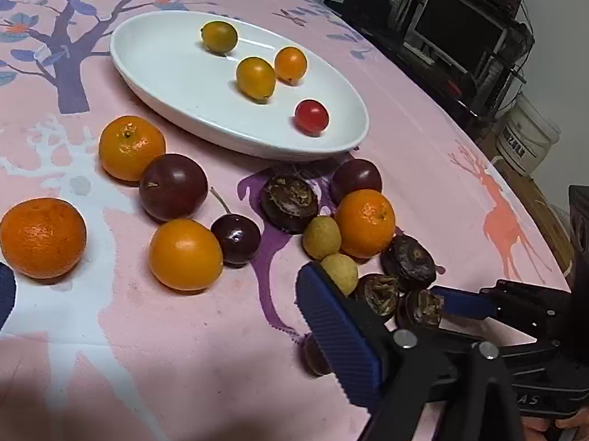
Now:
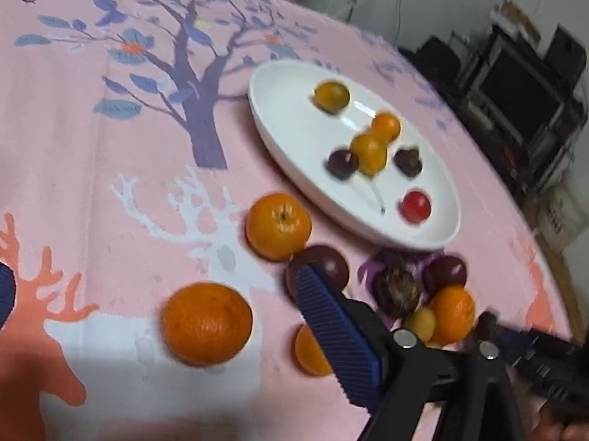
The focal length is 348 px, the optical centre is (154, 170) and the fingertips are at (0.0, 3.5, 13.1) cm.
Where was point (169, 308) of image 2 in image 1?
[2, 224]
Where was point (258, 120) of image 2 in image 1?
[116, 62]
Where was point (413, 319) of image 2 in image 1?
[310, 228]
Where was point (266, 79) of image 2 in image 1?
[132, 28]
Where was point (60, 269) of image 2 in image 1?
out of view
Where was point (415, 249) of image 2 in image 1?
[308, 156]
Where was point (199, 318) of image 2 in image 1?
[21, 226]
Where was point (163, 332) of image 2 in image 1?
[2, 249]
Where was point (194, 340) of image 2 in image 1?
[17, 246]
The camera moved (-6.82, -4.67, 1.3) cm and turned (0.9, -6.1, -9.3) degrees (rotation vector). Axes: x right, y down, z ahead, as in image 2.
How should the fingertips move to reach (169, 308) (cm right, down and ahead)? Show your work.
Match in image 1: (2, 224)
Lens distortion: too large to triangulate
Depth by eye ≈ 15.1 cm
Right of the camera ≈ 0.7 cm
Down from the camera ≈ 6.4 cm
Offset = (right, down, depth) − fingertips = (0.7, 6.4, 15.1) − (0.0, 3.5, 13.1) = (0.7, 2.9, 2.0) cm
Is that point where the fingertips would close? no
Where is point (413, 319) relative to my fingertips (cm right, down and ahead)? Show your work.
Match in image 1: (310, 228)
Lens distortion: too large to triangulate
Depth by eye ≈ 17.2 cm
Right of the camera ≈ 17.7 cm
Down from the camera ≈ 10.2 cm
Offset = (right, down, depth) − fingertips = (17.7, 10.2, 17.2) − (0.0, 3.5, 13.1) = (17.7, 6.7, 4.1) cm
Is that point where the fingertips would close? no
